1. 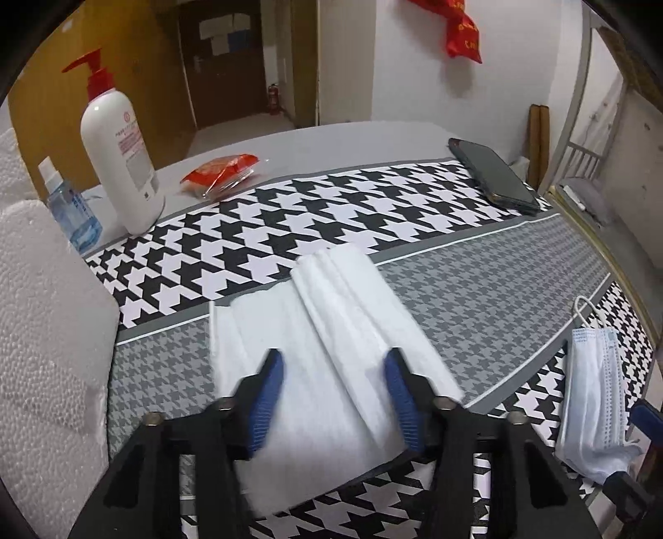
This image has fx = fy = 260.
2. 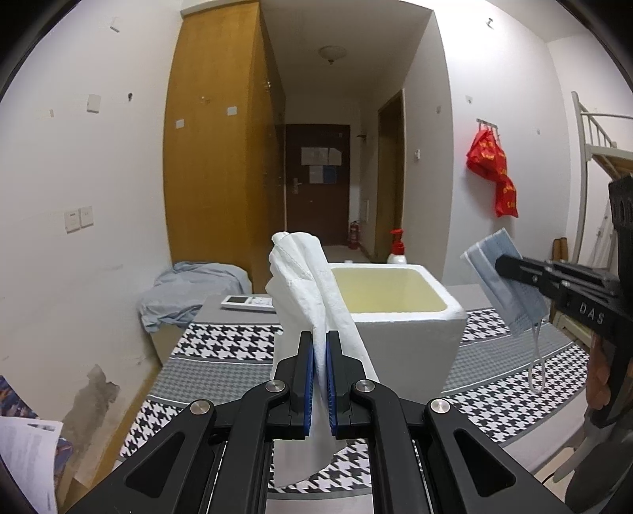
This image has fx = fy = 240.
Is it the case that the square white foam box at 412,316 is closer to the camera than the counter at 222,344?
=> yes
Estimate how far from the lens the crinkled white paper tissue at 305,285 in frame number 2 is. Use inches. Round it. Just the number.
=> 5
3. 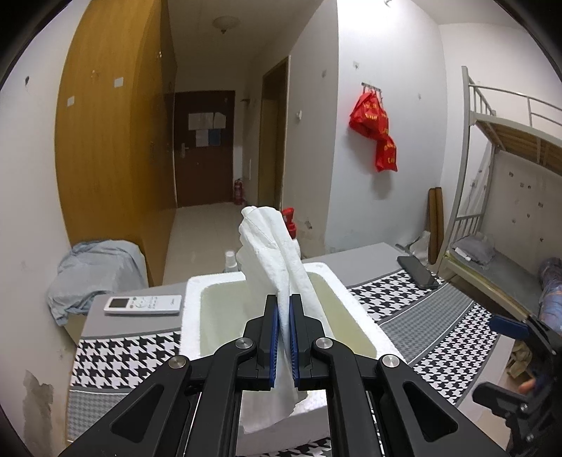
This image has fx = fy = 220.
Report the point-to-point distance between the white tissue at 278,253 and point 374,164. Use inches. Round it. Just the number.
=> 65
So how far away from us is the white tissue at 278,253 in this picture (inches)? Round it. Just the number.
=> 5
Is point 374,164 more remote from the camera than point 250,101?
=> no
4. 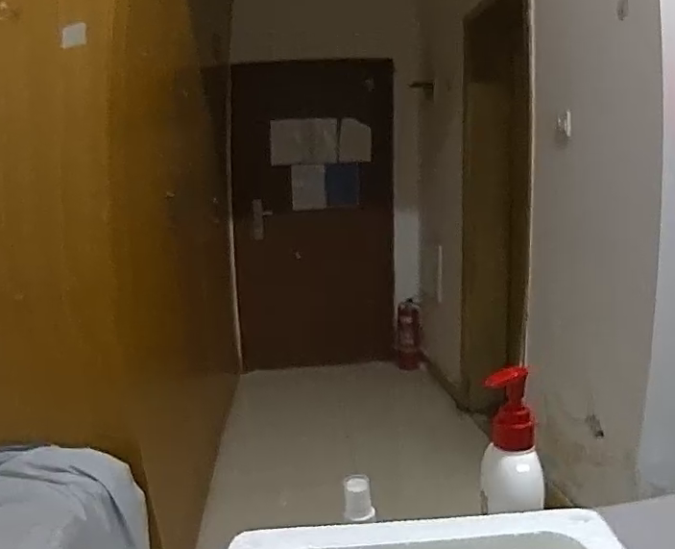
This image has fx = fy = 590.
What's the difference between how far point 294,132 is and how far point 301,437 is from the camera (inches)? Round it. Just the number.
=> 42
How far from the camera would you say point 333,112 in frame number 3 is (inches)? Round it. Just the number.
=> 49
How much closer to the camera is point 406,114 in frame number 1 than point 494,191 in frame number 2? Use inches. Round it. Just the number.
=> 10
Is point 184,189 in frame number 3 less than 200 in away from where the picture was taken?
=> yes
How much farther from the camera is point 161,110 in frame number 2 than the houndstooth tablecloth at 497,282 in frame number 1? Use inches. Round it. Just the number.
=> 36
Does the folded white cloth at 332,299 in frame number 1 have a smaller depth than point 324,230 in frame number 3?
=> yes
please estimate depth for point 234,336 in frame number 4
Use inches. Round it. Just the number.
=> 152
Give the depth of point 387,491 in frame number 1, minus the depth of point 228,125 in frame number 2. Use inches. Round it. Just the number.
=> -44
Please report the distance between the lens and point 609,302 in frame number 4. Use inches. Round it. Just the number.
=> 61
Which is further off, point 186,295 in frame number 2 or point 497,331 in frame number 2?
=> point 186,295 in frame number 2
